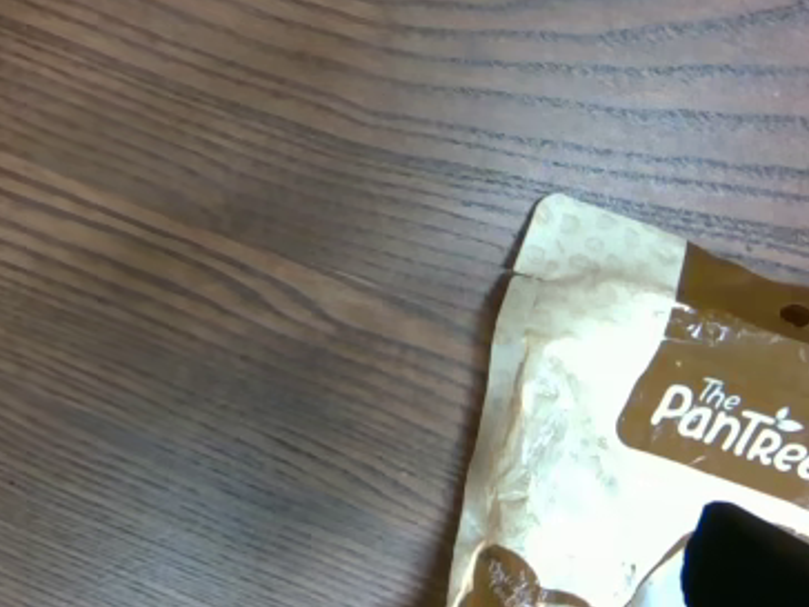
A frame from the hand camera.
In the camera image, does the packet at (698, 383) fail to be on the gripper's left?
yes

Turning the photo upside down by flipping it top to bottom, on which side would the packet at (698, 383) appear, left or right?
right

